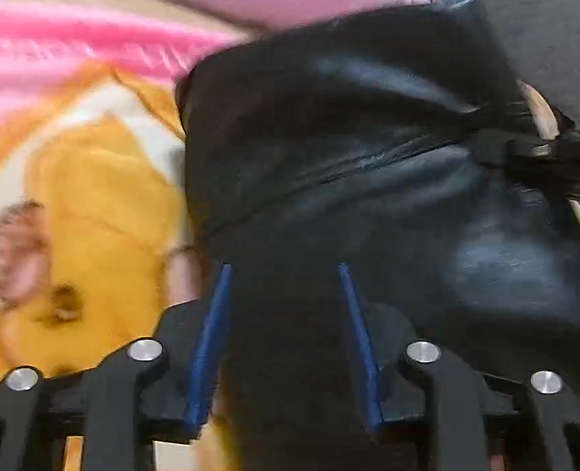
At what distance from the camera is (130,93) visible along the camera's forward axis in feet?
1.23

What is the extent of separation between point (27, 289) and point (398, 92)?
24.3cm

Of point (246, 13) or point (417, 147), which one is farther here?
point (246, 13)

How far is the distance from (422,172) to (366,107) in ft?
0.15

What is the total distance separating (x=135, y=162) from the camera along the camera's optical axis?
1.061ft

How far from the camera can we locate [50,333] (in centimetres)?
20.6

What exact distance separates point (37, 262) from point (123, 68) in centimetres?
26.1

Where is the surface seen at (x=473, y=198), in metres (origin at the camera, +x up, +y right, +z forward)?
(0.016, 0.090, 0.189)

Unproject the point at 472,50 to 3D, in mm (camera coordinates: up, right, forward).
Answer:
(95, 99, 189)

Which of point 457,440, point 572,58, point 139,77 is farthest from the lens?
point 572,58

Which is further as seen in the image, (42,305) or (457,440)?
(42,305)

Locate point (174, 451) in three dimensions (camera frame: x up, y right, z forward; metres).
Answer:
(-0.118, -0.060, 0.195)

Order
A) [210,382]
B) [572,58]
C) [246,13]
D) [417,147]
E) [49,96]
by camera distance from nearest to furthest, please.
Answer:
[210,382], [417,147], [49,96], [246,13], [572,58]

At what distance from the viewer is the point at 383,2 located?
0.70 metres

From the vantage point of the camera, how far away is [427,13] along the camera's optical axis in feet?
0.63

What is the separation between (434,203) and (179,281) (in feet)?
0.56

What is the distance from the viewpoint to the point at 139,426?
6.3 cm

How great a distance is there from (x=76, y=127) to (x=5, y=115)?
0.223 ft

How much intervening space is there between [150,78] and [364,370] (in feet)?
1.35

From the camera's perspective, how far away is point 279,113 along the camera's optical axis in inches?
8.90

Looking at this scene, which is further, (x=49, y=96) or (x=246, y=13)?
(x=246, y=13)

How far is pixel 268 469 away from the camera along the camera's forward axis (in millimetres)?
185

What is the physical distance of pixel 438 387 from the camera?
0.07 metres
